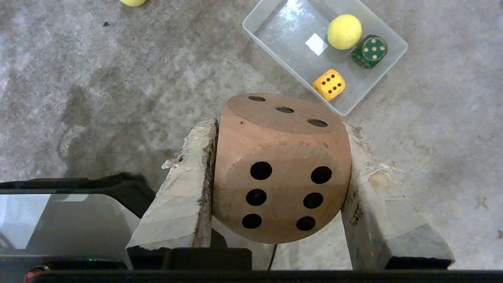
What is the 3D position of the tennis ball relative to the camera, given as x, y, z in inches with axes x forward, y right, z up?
19.0, 6.9, 8.7
